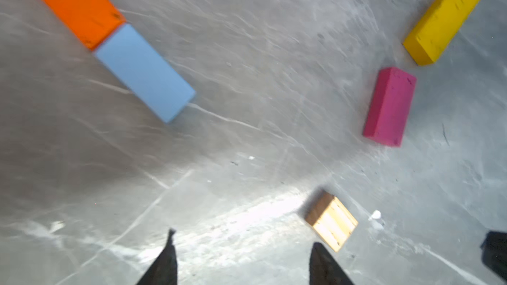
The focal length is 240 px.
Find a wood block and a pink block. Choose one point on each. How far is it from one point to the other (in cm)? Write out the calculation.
Wood block: pixel (331, 221), depth ~ 19.2 cm
Pink block: pixel (390, 107), depth ~ 20.8 cm
Offset across the image ~ 10.2 cm
Depth offset = 20.8 - 19.2 = 1.6 cm
Straight-line distance = sqrt(offset across the image**2 + depth offset**2) = sqrt(10.2**2 + 1.6**2) = 10.3 cm
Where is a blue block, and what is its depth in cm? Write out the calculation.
Pixel: (145, 73)
Opposite edges: (129, 88), (161, 56)
Apparent size = sqrt((161 - 129)**2 + (88 - 56)**2) = 45 px
Actual size ~ 2.8 cm
Depth = focal length * actual size / apparent size = 240 * 2.8 / 45 = 14.9 cm
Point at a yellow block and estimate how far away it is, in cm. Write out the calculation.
Pixel: (442, 18)
Opposite edges: (429, 8), (458, 30)
Apparent size = sqrt((458 - 429)**2 + (30 - 8)**2) = 36 px
Actual size ~ 3.4 cm
Depth = focal length * actual size / apparent size = 240 * 3.4 / 36 = 22.7 cm
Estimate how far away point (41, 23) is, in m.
0.156
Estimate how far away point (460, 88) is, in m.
0.247
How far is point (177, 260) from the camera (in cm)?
8.2
